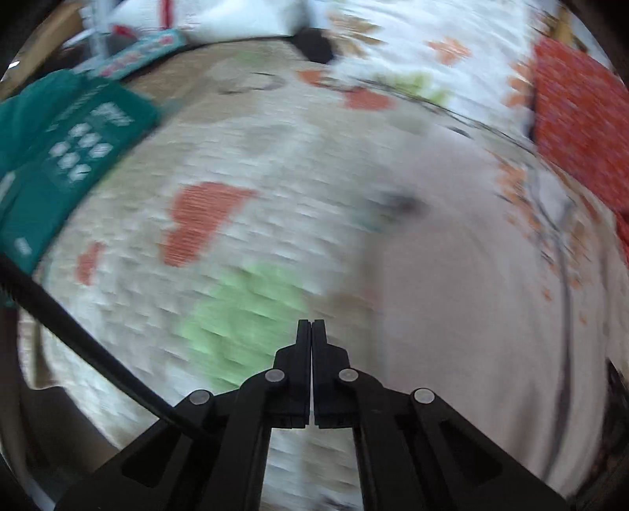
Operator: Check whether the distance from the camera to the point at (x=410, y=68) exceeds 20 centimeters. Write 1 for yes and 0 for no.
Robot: 1
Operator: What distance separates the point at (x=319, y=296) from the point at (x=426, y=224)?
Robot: About 12 centimeters
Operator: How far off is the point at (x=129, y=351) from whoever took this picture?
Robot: About 13 centimeters
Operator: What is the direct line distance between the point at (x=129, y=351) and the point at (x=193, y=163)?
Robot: About 20 centimeters
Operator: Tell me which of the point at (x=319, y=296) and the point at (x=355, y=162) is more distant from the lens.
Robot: The point at (x=355, y=162)
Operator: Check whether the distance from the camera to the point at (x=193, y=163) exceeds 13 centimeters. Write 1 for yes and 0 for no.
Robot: 1
